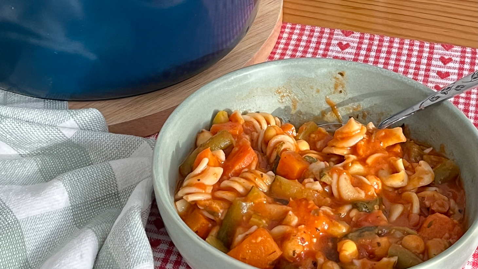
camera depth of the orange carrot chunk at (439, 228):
38.1 cm
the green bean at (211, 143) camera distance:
42.0 cm
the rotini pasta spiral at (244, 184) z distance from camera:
39.8 cm
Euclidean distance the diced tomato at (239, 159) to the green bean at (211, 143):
1.8 cm
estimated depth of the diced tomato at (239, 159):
41.5 cm
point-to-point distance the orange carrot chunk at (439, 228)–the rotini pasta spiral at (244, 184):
9.6 cm
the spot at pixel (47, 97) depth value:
48.3 cm
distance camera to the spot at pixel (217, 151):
41.7 cm
